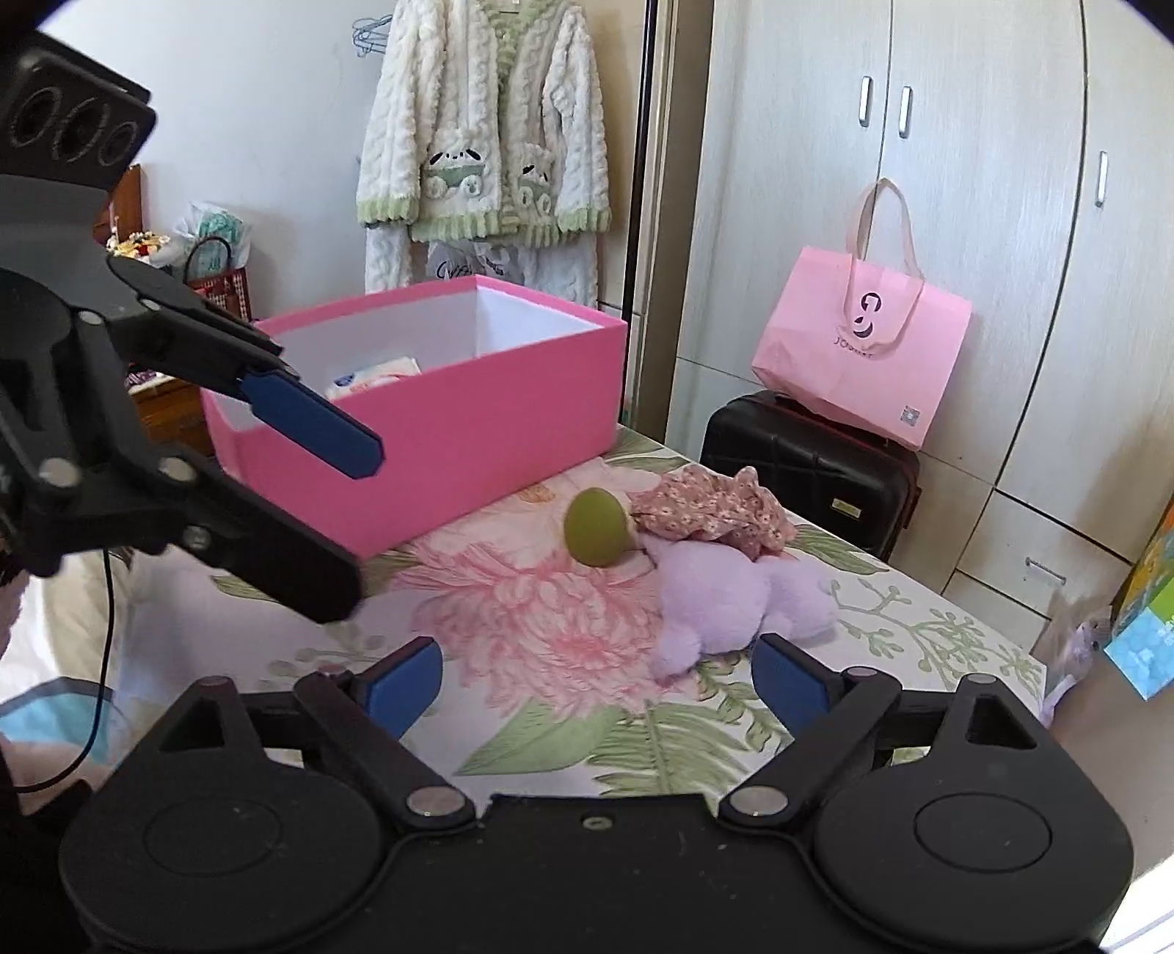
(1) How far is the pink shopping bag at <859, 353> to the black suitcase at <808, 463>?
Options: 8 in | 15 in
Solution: 8 in
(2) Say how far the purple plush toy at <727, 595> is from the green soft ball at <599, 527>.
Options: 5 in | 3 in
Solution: 3 in
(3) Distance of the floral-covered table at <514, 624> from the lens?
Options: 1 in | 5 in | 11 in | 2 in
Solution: 11 in
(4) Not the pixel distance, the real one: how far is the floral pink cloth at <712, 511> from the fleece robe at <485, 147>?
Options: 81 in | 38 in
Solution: 38 in
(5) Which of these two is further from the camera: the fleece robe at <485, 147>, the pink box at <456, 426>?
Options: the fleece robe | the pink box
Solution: the fleece robe
